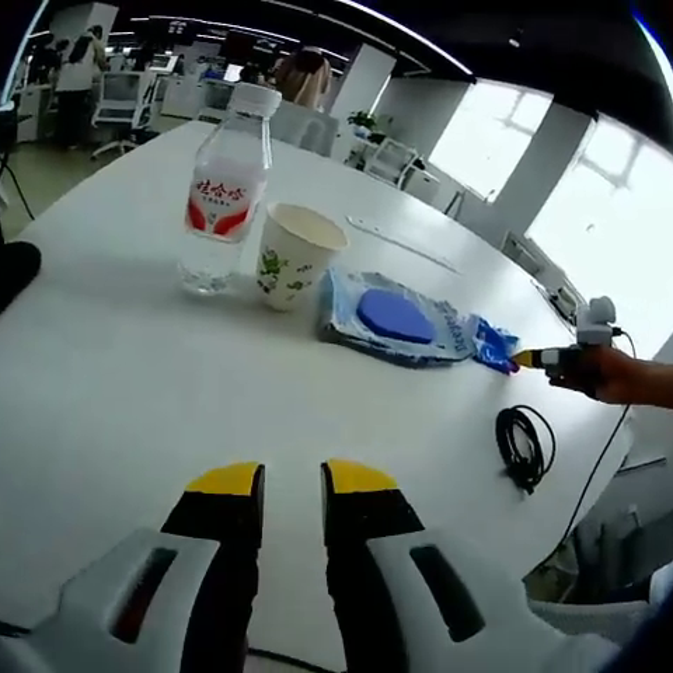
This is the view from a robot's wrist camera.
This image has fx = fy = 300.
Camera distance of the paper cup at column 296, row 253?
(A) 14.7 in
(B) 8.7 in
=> B
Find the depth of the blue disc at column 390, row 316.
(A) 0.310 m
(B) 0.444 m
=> A
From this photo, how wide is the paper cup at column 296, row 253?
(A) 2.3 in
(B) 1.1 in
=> A
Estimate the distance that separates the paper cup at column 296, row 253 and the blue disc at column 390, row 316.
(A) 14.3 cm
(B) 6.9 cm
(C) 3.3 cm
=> A
